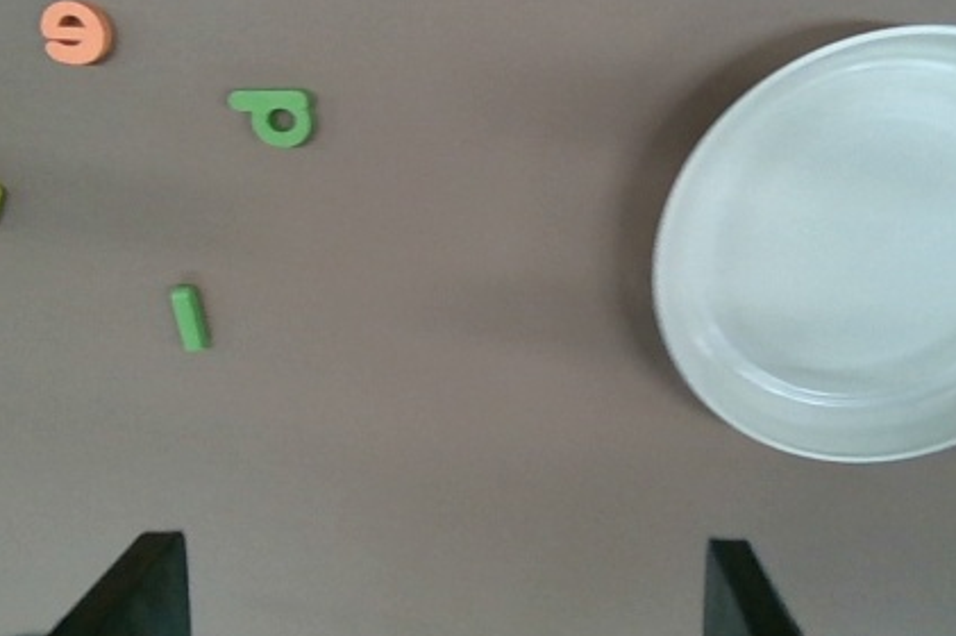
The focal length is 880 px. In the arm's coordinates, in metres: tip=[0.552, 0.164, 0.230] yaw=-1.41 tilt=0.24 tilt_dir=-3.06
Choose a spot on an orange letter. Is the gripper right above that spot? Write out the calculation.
Orange letter: at (76, 28)
Spot straight below the gripper: (491, 188)
Gap right in the image ≈ -0.166 m
Gap up in the image ≈ 0.070 m
Image right, in the arm's axes = (cos(yaw), sin(yaw)) = (cos(-1.41), sin(-1.41)) = (0.160, -0.987)
Image up, in the arm's axes = (-sin(yaw), cos(yaw)) = (0.987, 0.160)
Move = gap right * image right + gap up * image up = -0.166 * (0.160, -0.987) + 0.070 * (0.987, 0.160) = (0.043, 0.175) m
Goal = tip + move = (0.552, 0.164) + (0.043, 0.175) = (0.595, 0.339) m
Length of the move = sqrt(0.043^2 + 0.175^2) = 0.180 m
Lined up (within 0.02 m)? 0.180 >= 0.02, so no
